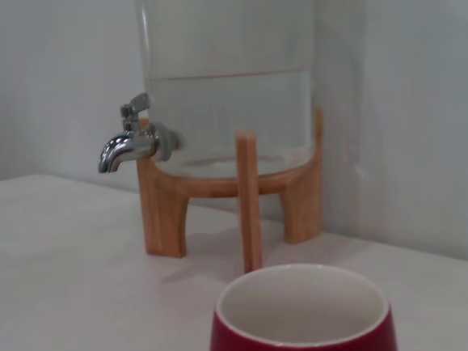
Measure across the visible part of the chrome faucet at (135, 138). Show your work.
Real span ≈ 6.0 cm
Endpoints: (98, 166), (158, 123)
Apparent span = √((158 − 98)² + (166 − 123)²) = 74 px
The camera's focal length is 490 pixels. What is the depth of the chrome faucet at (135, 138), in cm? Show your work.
Distance = focal length × real span / apparent span = 490 × 6.0 / 74 = 39.7 cm
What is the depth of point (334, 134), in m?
0.523
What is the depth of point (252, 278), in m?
0.256
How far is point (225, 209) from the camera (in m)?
0.660
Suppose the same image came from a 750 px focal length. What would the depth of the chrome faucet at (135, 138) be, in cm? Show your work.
Distance = focal length × real span / apparent span = 750 × 6.0 / 74 = 60.8 cm
